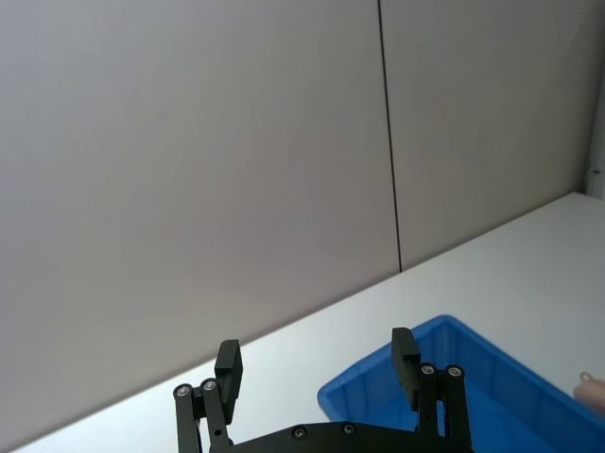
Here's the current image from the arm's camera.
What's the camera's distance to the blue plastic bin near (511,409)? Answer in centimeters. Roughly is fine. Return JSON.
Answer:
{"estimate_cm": 36}
